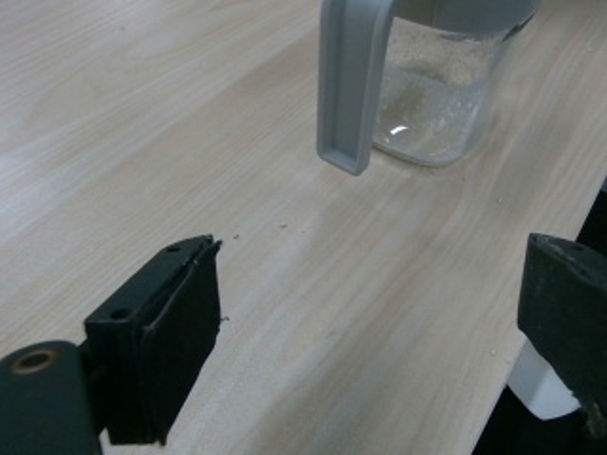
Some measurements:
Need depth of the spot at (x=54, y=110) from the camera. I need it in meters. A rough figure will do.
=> 0.22 m
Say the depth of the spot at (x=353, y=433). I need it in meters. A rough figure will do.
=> 0.13 m
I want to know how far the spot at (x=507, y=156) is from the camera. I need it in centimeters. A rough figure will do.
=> 19 cm
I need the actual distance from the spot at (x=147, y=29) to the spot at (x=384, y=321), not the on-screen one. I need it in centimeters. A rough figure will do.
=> 24 cm
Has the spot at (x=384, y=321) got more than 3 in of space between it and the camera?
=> yep
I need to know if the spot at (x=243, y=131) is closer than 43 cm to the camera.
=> yep
